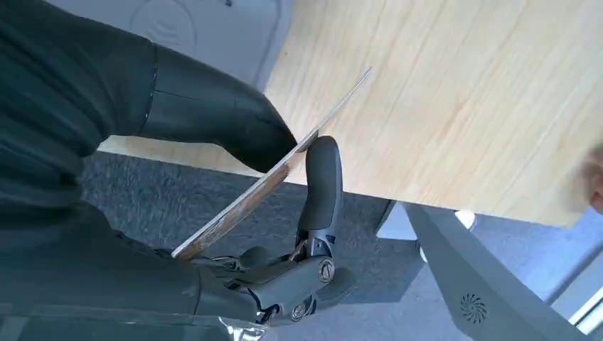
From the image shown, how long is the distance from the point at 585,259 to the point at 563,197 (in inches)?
115.96

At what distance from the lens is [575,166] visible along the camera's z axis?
1.139ft

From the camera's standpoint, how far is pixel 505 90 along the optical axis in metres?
0.255

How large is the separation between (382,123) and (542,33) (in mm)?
146

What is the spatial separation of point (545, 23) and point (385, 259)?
1473 millimetres

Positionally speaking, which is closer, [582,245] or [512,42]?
[512,42]

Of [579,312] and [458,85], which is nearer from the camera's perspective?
[458,85]

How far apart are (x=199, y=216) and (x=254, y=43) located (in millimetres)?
942

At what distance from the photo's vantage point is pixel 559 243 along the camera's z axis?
214.7cm

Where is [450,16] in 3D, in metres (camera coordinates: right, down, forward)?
(0.099, -0.104, 0.203)

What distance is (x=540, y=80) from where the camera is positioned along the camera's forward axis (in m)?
0.263

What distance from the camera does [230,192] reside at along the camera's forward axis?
102.5 centimetres

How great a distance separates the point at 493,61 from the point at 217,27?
0.208m

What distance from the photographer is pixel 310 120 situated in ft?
0.675

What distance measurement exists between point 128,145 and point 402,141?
0.627 feet

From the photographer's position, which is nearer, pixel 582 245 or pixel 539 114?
pixel 539 114

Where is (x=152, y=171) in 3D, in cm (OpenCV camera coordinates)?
(-42.9, -0.4, 87.9)

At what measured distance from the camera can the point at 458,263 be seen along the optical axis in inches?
42.33

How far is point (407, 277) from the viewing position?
1.727 m

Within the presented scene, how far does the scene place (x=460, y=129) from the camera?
10.22 inches

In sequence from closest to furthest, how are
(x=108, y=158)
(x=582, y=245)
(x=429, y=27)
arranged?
(x=429, y=27) < (x=108, y=158) < (x=582, y=245)

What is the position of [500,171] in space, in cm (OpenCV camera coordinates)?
(20.0, -0.1, 30.7)

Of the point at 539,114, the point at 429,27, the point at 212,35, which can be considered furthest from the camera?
the point at 539,114
